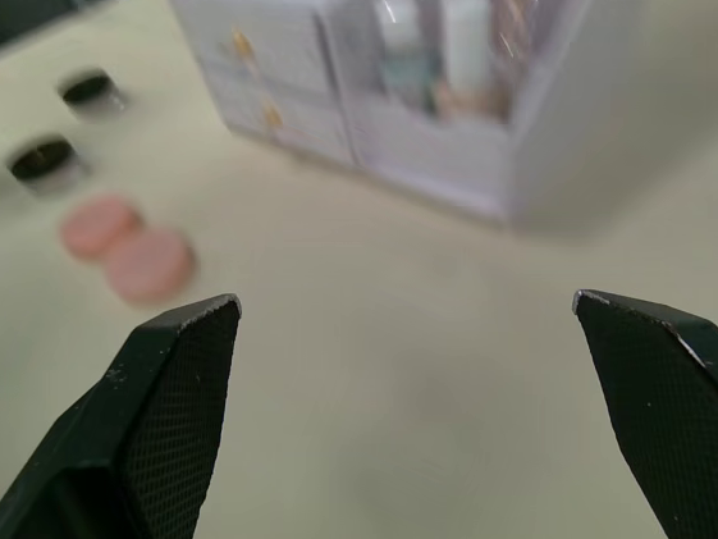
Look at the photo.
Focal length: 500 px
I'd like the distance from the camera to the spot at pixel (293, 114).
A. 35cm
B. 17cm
A.
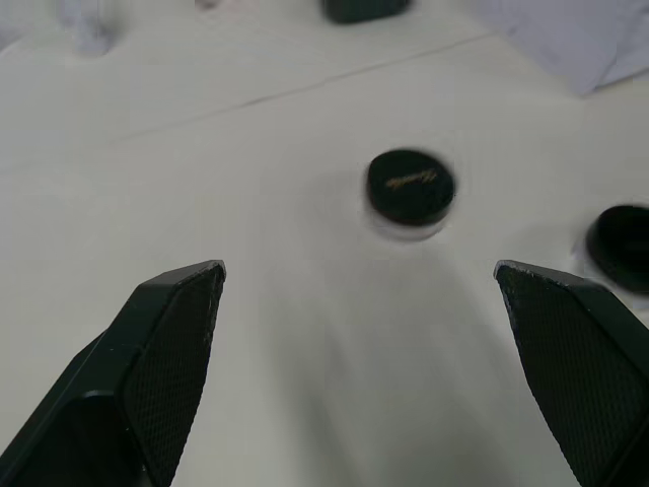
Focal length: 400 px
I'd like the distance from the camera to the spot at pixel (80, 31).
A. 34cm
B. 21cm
A.
